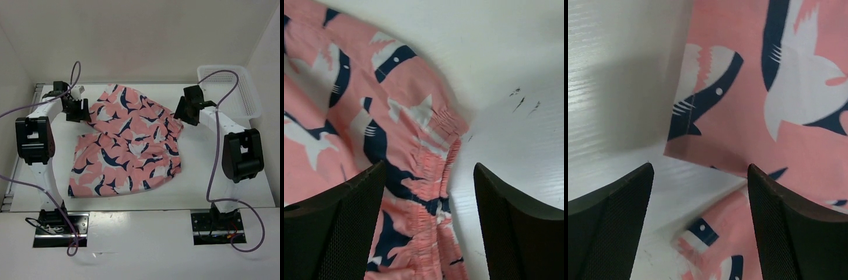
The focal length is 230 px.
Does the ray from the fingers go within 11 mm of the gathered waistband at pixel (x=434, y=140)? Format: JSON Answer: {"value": false}
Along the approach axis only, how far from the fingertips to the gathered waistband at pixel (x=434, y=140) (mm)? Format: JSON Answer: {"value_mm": 41}
